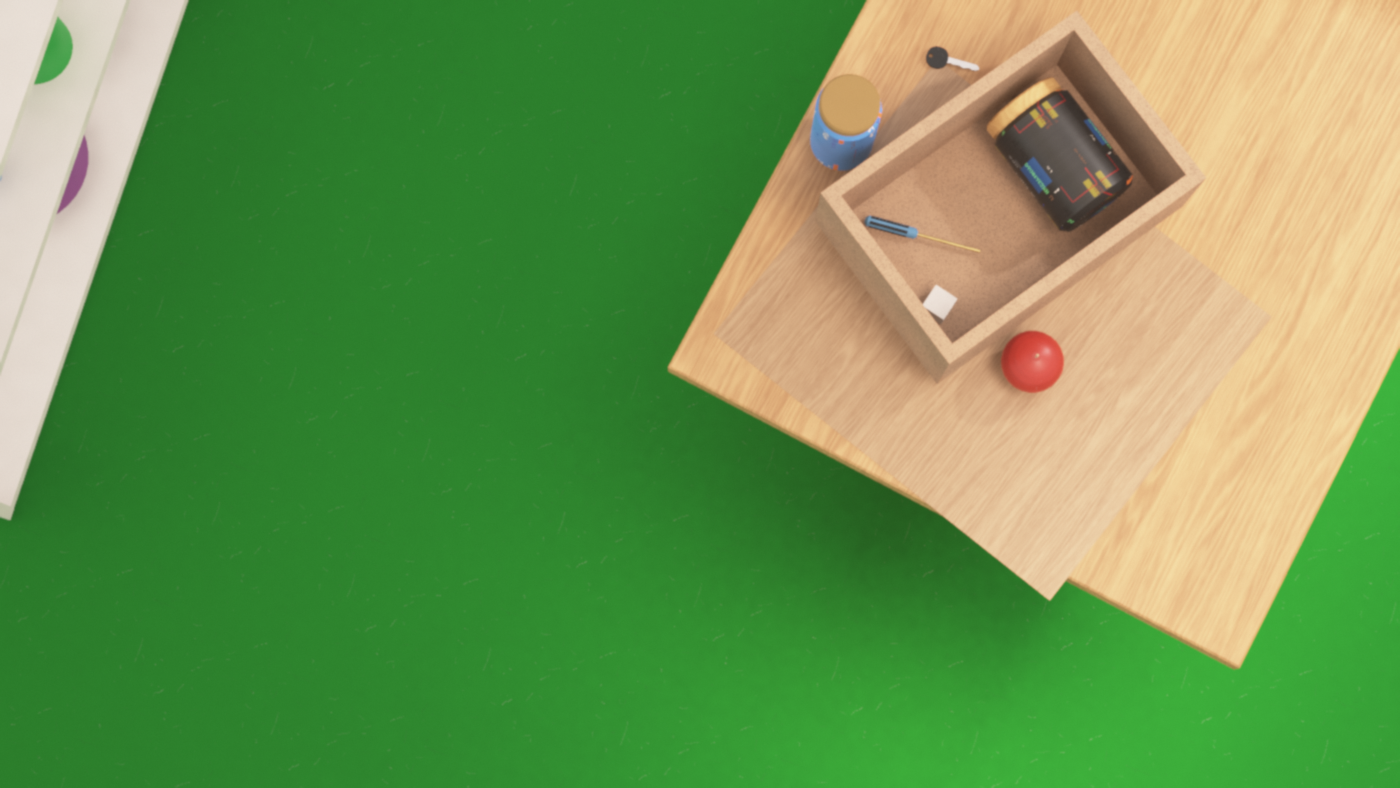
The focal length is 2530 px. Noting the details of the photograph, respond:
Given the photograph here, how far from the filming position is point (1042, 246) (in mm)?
2474

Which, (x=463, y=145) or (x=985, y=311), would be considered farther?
(x=463, y=145)

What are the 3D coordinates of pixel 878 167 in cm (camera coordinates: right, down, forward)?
(16.7, -21.2, 236.6)

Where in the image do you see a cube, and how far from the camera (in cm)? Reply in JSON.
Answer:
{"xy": [939, 304], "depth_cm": 244.0}

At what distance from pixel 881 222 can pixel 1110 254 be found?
0.730ft

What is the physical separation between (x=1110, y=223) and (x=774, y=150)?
0.89m

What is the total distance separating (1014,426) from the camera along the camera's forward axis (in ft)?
8.04

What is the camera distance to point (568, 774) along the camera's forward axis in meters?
3.18

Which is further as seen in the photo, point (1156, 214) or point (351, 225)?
point (351, 225)

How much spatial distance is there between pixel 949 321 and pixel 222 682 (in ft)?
3.94

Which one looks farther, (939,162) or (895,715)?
(895,715)

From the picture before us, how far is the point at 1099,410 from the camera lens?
245.3 centimetres

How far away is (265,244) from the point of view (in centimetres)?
328.5

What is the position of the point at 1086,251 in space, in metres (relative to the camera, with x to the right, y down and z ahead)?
(0.359, -0.132, 2.354)

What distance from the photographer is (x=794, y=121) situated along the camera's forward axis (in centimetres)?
331.1

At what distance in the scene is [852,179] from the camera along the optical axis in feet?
7.76

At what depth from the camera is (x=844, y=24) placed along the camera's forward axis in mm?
3331

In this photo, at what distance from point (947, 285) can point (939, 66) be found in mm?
220
